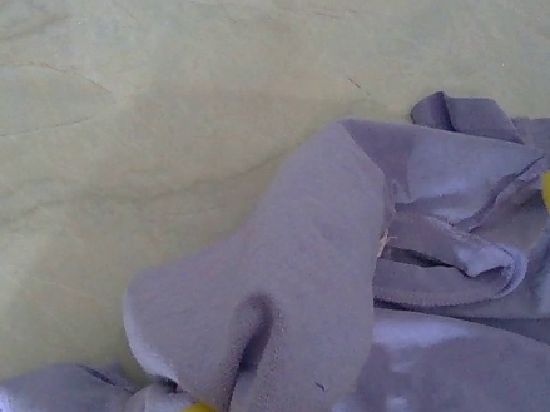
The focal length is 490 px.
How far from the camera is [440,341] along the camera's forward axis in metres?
0.279

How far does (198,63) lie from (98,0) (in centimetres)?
7.2

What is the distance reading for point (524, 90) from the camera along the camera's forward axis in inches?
15.45

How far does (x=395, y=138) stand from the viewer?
0.957 feet

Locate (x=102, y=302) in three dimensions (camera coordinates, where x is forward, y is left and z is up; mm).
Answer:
(248, 91, -51)

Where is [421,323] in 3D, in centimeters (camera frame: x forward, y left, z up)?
(27.9, -8.2, -6.6)

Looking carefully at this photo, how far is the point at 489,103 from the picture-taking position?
342 millimetres

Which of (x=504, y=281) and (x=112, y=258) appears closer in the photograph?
(x=112, y=258)

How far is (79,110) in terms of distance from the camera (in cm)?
27.7

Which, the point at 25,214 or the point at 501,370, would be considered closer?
the point at 25,214

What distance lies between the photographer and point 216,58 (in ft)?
1.038

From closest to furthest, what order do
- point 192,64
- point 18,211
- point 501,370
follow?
point 18,211 < point 501,370 < point 192,64

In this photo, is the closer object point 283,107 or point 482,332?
point 482,332

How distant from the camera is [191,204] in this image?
28.1cm

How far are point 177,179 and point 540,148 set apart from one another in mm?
254

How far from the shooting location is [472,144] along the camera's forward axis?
0.310 meters

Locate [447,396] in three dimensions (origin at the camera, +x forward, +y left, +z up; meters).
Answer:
(0.265, -0.093, -0.103)

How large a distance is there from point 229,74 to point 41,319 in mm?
184

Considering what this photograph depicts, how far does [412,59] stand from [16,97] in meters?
0.265

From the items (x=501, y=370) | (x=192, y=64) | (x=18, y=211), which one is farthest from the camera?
(x=192, y=64)

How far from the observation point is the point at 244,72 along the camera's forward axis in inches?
12.60

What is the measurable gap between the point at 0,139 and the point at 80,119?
4.4 centimetres

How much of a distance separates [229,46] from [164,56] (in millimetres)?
44
